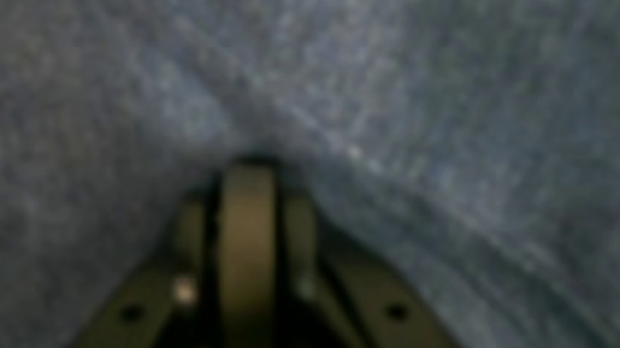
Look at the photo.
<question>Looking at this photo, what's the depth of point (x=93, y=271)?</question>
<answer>108mm</answer>
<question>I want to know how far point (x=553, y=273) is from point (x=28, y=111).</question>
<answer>87mm</answer>
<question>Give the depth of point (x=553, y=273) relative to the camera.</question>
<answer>104mm</answer>
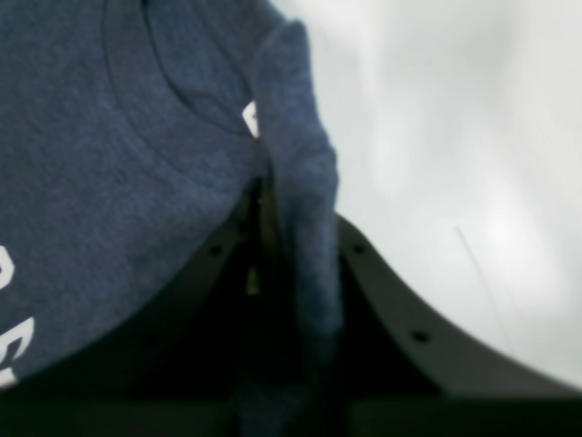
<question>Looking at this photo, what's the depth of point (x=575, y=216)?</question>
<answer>126mm</answer>
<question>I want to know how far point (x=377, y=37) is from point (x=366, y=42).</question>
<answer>5mm</answer>
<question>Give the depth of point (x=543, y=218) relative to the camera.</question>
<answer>128mm</answer>
